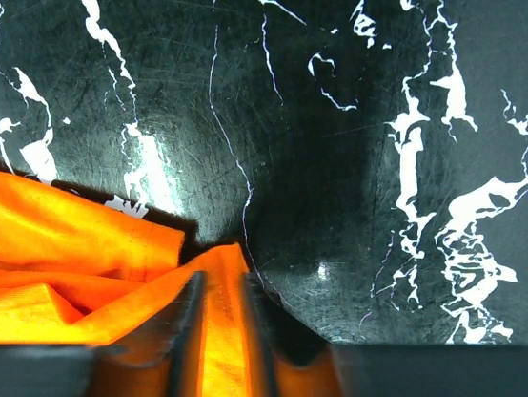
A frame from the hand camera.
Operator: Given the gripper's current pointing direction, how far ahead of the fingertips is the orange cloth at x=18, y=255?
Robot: The orange cloth at x=18, y=255 is 0.019 metres ahead.
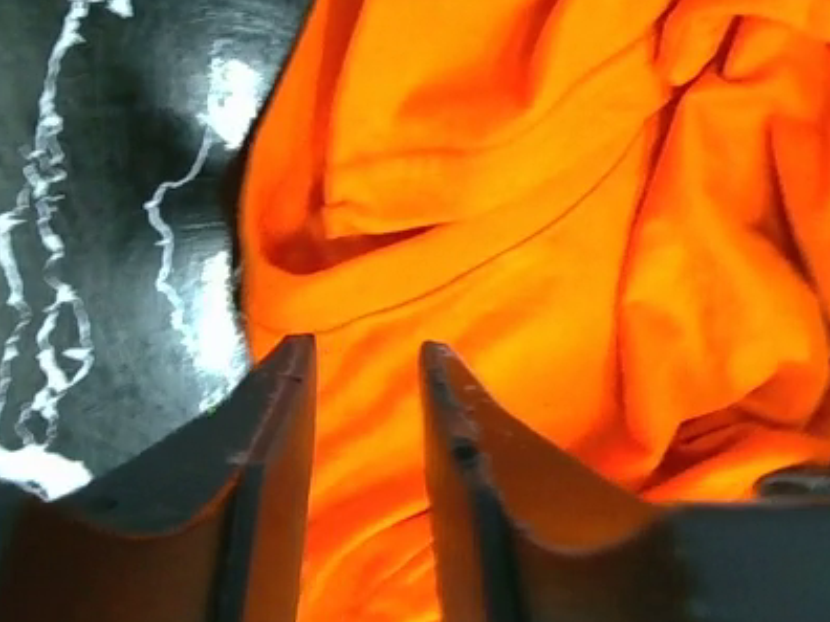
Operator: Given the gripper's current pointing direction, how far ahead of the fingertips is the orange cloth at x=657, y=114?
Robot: The orange cloth at x=657, y=114 is 0.099 metres ahead.
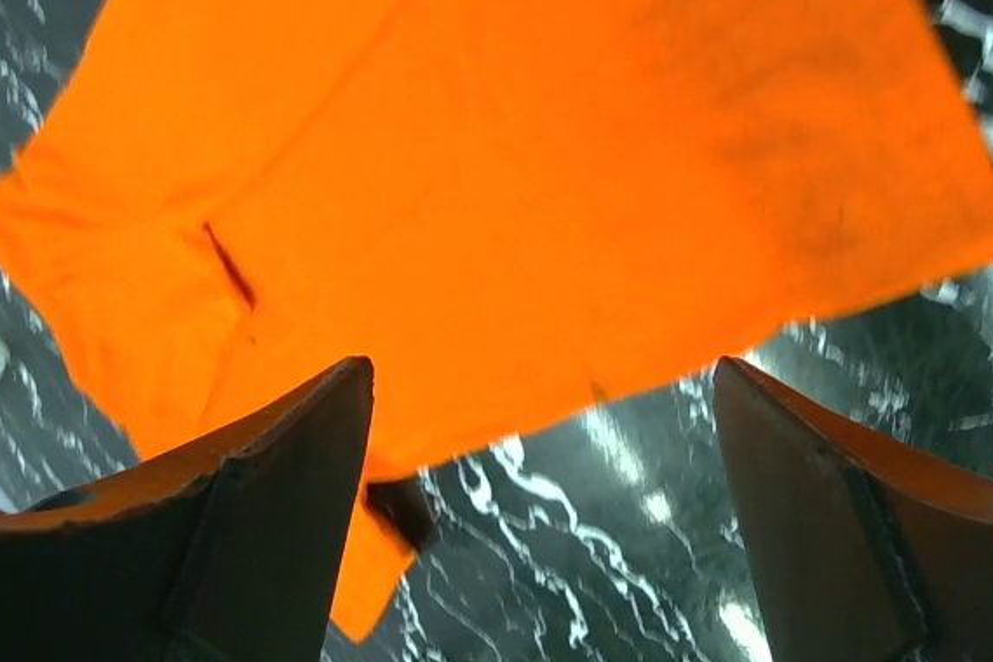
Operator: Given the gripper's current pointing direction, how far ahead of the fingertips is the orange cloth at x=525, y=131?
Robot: The orange cloth at x=525, y=131 is 0.154 metres ahead.
